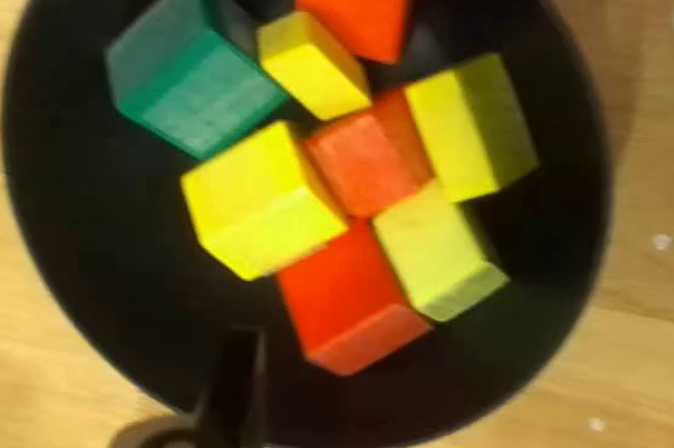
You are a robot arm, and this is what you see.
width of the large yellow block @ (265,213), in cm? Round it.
4 cm
